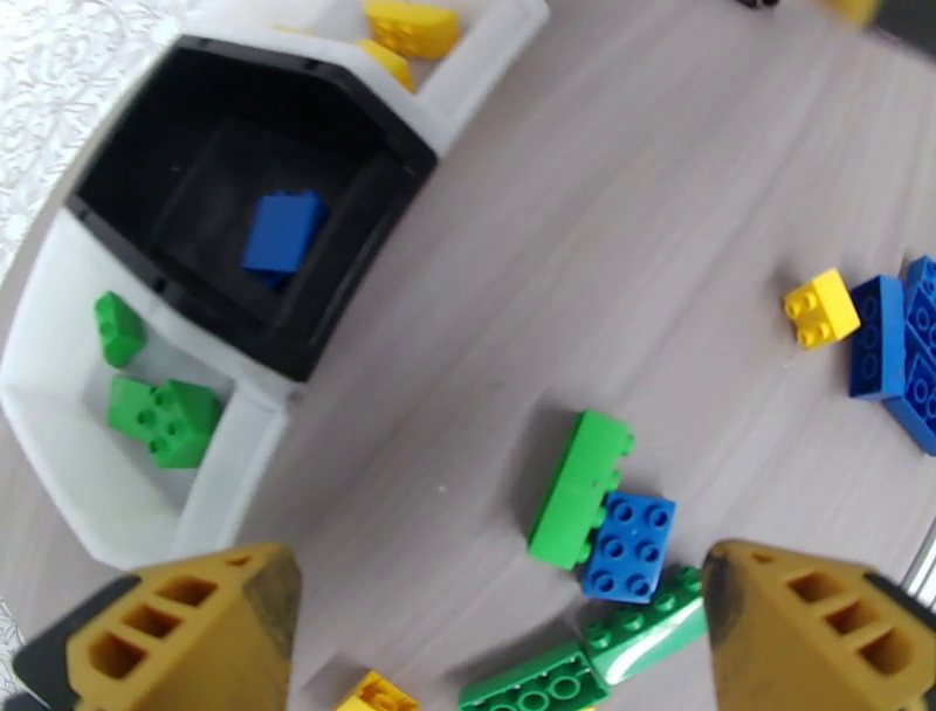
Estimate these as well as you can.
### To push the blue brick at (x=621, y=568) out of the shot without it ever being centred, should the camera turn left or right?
Left.

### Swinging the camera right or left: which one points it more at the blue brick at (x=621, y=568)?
Right.

